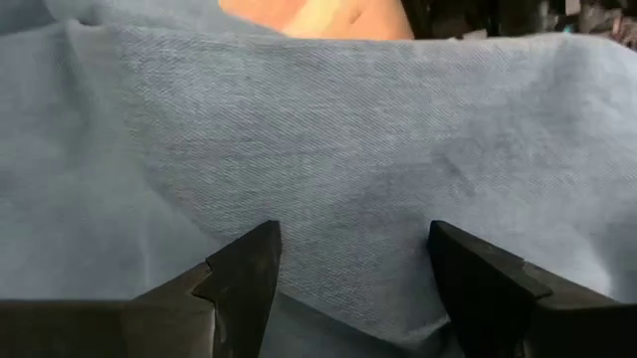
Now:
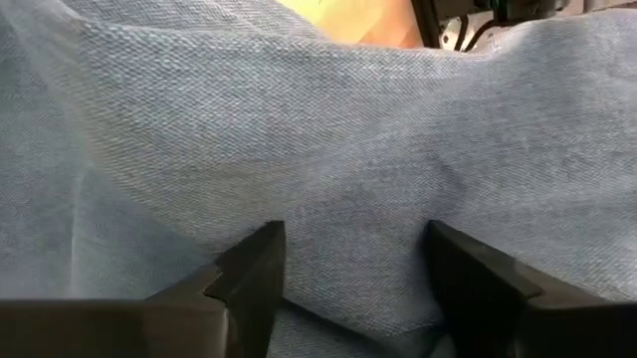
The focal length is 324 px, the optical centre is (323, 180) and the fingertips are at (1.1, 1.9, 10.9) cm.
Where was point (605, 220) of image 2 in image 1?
[574, 233]
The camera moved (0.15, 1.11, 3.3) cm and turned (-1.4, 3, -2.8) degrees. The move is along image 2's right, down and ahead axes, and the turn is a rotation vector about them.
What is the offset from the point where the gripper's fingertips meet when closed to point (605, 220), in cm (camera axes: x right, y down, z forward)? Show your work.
Same point in image 1: (574, 233)
Lens distortion: small
With the camera's turn undone = (574, 233) rotated by (1.4, -3, 2.8) degrees = (544, 234)
Disparity in x = 544 − 605 = -61 px
Pixels from centre = 544 − 323 = 221 px
Depth = (focal length × move right − pixels from centre × move ahead) ÷ disparity = (324 × 0.15 − 221 × 3.3) ÷ (-61) = (48.6 − 729.3) ÷ (-61) = -680.7 ÷ (-61) = 11.2 cm
Right of the camera = (x − centre x) × depth ÷ focal length = (605 − 323) × 11.2 ÷ 324 = 9.7 cm
Down from the camera = (y − centre y) × depth ÷ focal length = (220 − 180) × 11.2 ÷ 324 = 1.4 cm
Offset = (right, down, depth) − fingertips = (9.7, 1.4, 11.2) − (1.1, 1.9, 10.9) = (8.6, -0.5, 0.3) cm
Between the fingers? no
